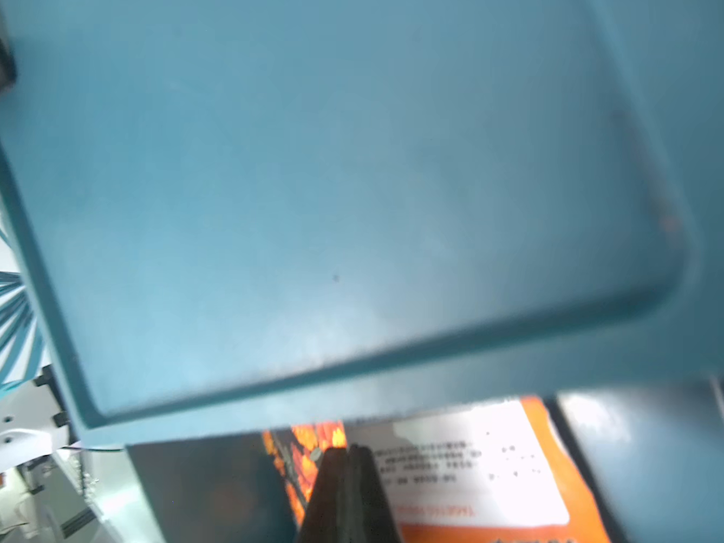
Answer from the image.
Q1. What's the depth to the seed bag at (468, 471)? Round it. Tell me briefly.
A1. That's 13 centimeters.

Q2. Point (329, 502) further away than point (39, 512)? Answer yes or no.
A2. no

Q3. Point (226, 17) vs point (119, 311), which is nearer the lens? Tell me briefly.
A3. Point (226, 17) is nearer.

